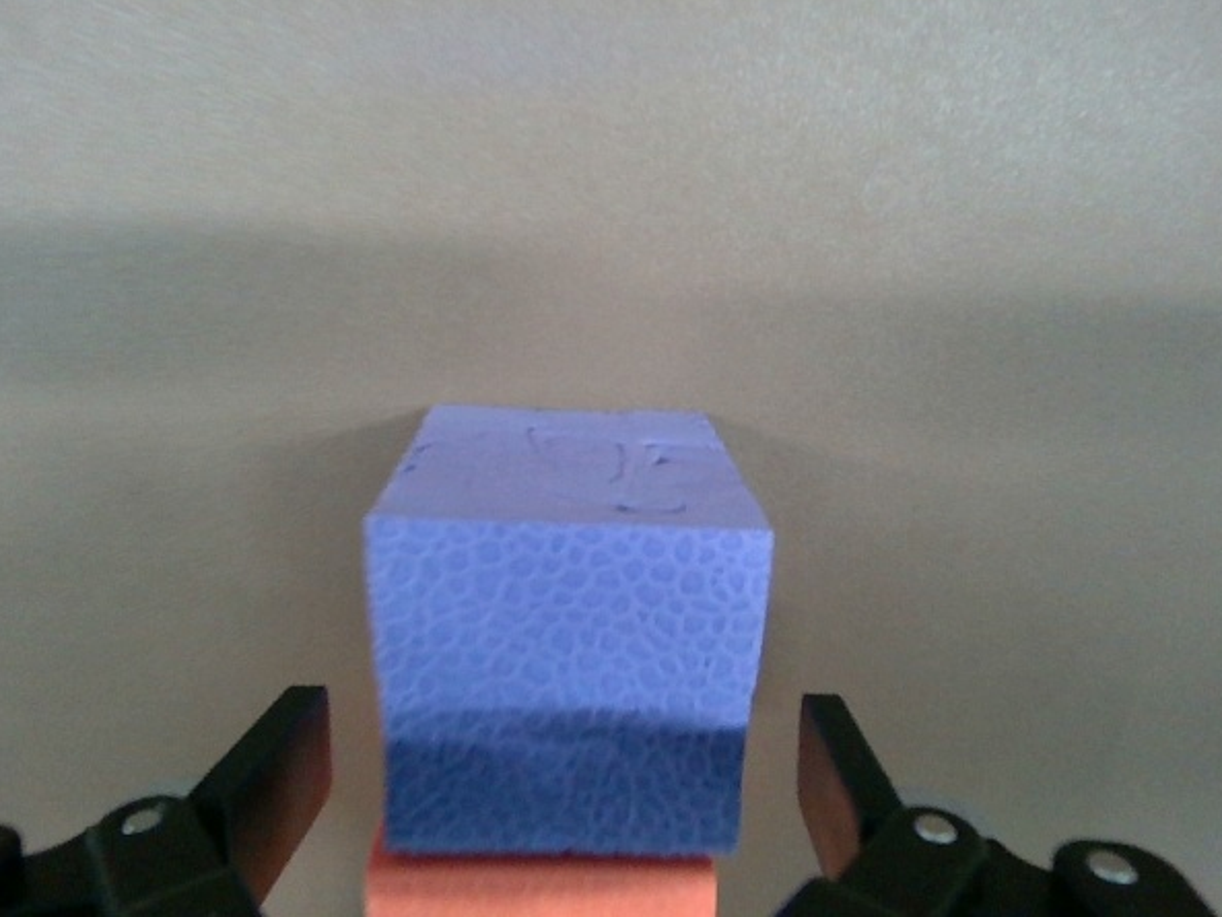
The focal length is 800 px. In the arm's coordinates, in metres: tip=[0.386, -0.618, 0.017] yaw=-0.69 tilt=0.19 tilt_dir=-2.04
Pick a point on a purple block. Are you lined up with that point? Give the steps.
Purple block: at (571, 561)
Going straight down, the gripper lands at: (566, 733)
Error right in the image ~ 0.004 m
Error up in the image ~ 0.055 m
Image right, in the arm's axes = (cos(yaw), sin(yaw)) = (cos(-0.69), sin(-0.69)) = (0.771, -0.637)
Image up, in the arm's axes = (-sin(yaw), cos(yaw)) = (0.637, 0.771)
Move = error right * image right + error up * image up = 0.004 * (0.771, -0.637) + 0.055 * (0.637, 0.771) = (0.038, 0.040) m
Goal = tip + move = (0.386, -0.618) + (0.038, 0.040) = (0.424, -0.578) m
Length of the move = sqrt(0.038**2 + 0.040**2) = 0.055 m
Lined up (within 0.02 m)? 0.055 >= 0.02, so no
